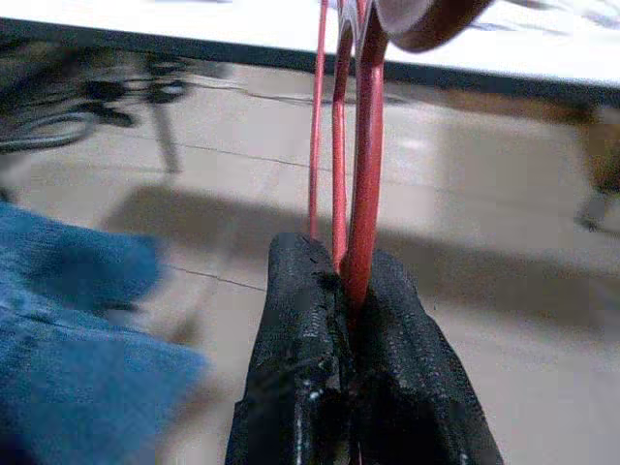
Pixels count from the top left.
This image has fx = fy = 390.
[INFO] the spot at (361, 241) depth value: 67mm.
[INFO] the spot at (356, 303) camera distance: 70mm.
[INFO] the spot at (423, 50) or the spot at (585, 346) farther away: The spot at (585, 346).
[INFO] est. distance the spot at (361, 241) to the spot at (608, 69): 298mm.
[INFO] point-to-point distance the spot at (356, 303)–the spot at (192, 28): 326mm.
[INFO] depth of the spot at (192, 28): 323mm.
